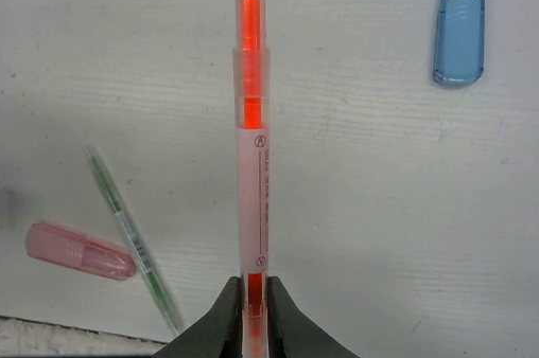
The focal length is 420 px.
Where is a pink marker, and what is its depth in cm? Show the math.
Pixel: (54, 244)
Edges: (26, 235), (136, 268)
Apparent size = √((136 − 26)² + (268 − 235)²) = 115 px
True size ≈ 8.6 cm
Depth = focal length × true size ÷ apparent size = 420 × 8.6 ÷ 115 = 31.4 cm
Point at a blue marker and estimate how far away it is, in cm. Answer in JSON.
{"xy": [459, 40], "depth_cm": 24.0}
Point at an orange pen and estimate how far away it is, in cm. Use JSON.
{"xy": [253, 54], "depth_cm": 11.0}
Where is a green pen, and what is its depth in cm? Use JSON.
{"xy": [127, 228], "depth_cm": 29.9}
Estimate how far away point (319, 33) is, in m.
0.27
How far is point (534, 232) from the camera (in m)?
0.25
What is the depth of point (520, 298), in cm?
25.7
